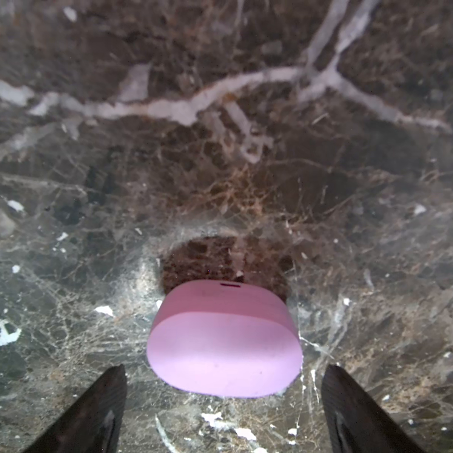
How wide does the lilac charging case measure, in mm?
approx. 55 millimeters

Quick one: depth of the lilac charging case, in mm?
approx. 92 millimeters

